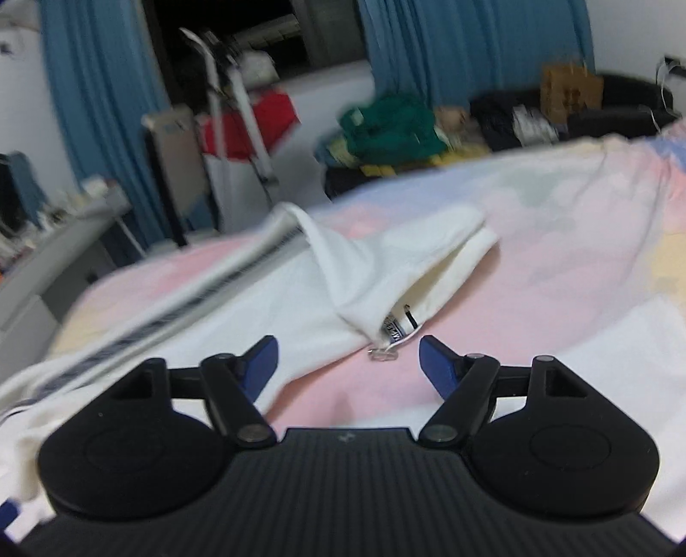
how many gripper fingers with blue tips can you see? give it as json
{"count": 2}

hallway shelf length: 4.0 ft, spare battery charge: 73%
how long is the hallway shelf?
the hallway shelf is 4.0 ft long.

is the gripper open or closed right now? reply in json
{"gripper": "open"}

Camera distance of the label located at x=397, y=332, in inches? A rough figure will do. Leave out the unit.
10

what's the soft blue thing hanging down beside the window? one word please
curtain

